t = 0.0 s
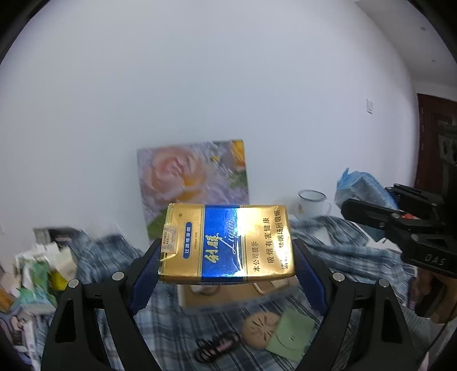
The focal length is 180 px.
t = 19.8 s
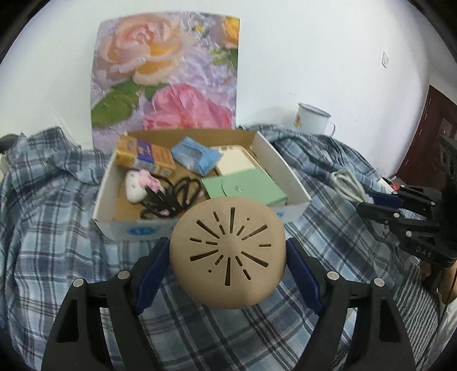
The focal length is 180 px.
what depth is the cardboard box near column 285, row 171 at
around 10in

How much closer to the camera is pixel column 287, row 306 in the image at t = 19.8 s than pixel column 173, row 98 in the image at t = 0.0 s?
11in

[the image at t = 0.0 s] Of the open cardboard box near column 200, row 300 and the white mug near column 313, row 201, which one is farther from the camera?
the white mug

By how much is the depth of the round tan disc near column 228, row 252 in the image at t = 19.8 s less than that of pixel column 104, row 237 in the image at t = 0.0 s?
10in

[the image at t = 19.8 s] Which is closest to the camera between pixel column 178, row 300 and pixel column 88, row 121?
pixel column 178, row 300

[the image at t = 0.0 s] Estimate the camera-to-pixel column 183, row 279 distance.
around 4in

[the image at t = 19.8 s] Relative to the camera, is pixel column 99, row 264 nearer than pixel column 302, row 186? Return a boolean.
true

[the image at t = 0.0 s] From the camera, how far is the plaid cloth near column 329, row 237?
around 19in

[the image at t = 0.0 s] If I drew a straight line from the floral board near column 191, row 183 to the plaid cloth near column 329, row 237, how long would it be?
around 18in

